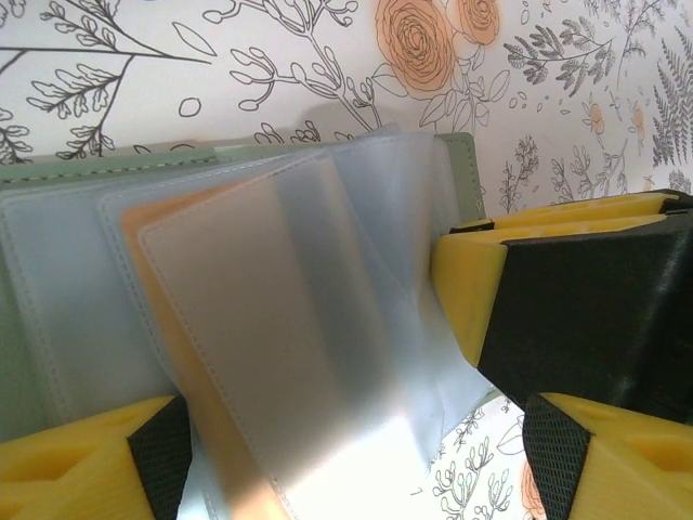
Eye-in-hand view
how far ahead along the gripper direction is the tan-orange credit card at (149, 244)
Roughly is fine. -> 14 millimetres
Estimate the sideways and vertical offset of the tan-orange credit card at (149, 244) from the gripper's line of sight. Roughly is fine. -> 45 millimetres left / 35 millimetres up
